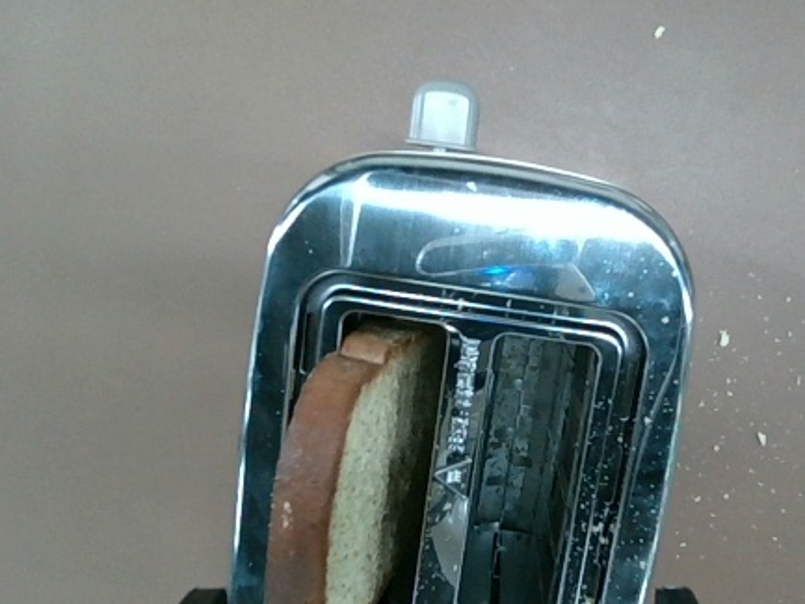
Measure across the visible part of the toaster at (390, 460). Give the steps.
Real span ≈ 14.9 cm
Endpoints: (240, 442), (665, 495)
Span in pixels = √((665 - 240)² + (495 - 442)²) = 428 px
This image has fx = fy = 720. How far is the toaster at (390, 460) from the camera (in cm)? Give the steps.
Distance from the camera = focal length · real span / span in pixels = 720 · 14.9 / 428 = 25.1 cm
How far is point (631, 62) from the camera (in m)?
0.40
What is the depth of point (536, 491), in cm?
38.4
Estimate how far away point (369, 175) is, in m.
0.23
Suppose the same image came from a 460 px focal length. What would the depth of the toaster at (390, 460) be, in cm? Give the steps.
Distance from the camera = focal length · real span / span in pixels = 460 · 14.9 / 428 = 16.0 cm
